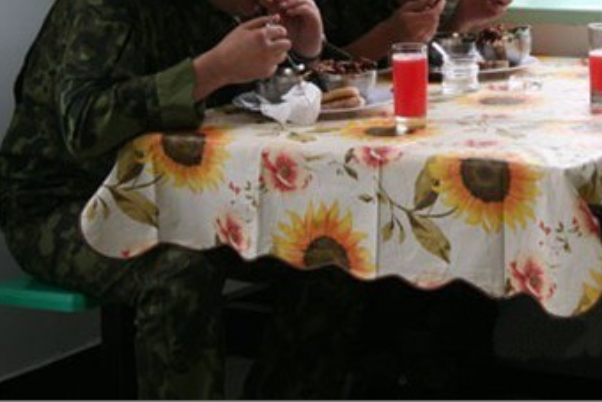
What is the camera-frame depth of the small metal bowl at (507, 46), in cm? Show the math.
Edges: (477, 46), (532, 46)
Real span across the line of sight ≈ 11.8 cm
Span in the image = 532 - 477 = 55 px
Focal length ≈ 1680 px
Depth = focal length * real span / span in the image = 1680 * 11.8 / 55 = 360.4 cm
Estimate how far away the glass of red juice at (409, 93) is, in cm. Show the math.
Edges: (409, 43), (409, 132)
Real span across the line of sight ≈ 16.3 cm
Span in the image = 132 - 43 = 89 px
Depth = focal length * real span / span in the image = 1680 * 16.3 / 89 = 307.7 cm
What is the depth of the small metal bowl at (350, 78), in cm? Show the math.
Edges: (315, 72), (377, 83)
Real span across the line of sight ≈ 12.0 cm
Span in the image = sqrt((377 - 315)^2 + (83 - 72)^2) = 63 px
Depth = focal length * real span / span in the image = 1680 * 12.0 / 63 = 320.0 cm
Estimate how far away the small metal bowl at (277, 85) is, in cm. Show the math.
Edges: (263, 99), (301, 64)
Real span across the line of sight ≈ 9.5 cm
Span in the image = sqrt((301 - 263)^2 + (99 - 64)^2) = 52 px
Depth = focal length * real span / span in the image = 1680 * 9.5 / 52 = 306.9 cm
